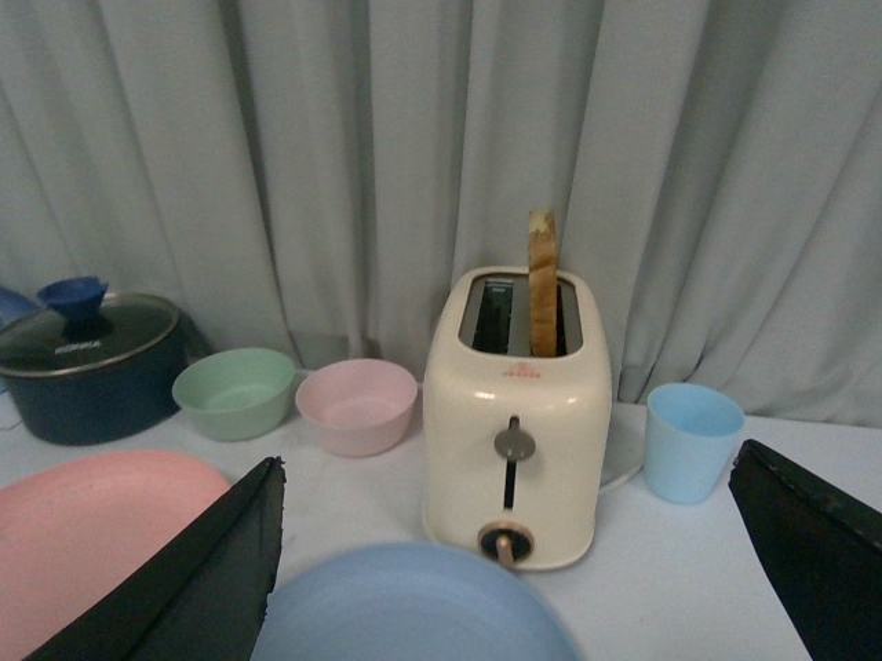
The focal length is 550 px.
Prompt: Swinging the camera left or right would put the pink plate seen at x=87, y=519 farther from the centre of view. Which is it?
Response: right

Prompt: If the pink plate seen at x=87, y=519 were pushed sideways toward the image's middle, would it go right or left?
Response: right

